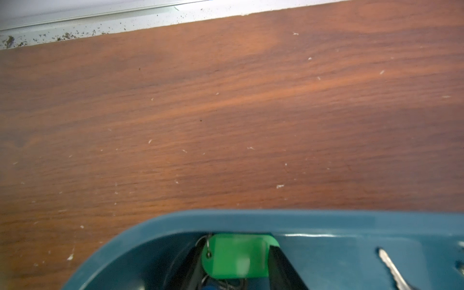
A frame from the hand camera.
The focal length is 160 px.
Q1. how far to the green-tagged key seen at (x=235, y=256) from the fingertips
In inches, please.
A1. 0.6 in

